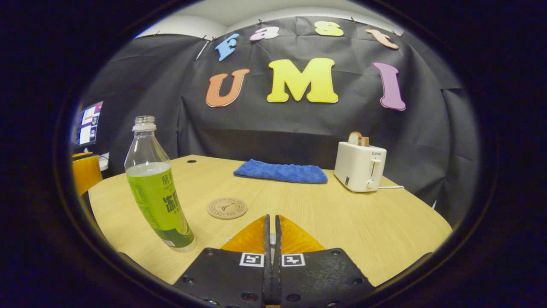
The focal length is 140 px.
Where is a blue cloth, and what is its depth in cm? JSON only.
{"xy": [280, 172], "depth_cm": 52.4}
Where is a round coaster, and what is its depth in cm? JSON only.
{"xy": [227, 208], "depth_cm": 26.5}
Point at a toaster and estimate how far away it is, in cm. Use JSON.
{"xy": [360, 166], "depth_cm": 36.1}
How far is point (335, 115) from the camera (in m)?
0.561
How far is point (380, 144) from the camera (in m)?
0.505
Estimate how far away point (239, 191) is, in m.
0.372
